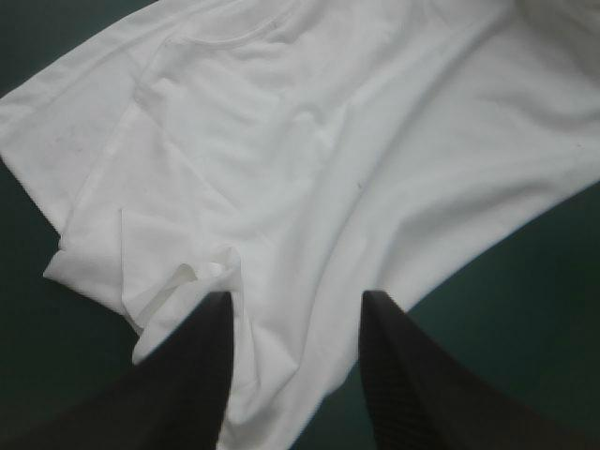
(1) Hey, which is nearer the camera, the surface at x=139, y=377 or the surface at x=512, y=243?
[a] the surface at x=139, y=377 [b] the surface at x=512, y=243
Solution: a
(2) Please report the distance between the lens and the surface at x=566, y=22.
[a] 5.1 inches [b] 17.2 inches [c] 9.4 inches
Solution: b
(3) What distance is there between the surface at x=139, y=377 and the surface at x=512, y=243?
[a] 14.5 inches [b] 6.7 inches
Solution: a
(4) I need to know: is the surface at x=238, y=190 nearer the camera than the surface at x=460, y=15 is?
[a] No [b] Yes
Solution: b
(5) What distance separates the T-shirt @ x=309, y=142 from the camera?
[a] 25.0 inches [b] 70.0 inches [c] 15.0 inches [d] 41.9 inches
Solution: c
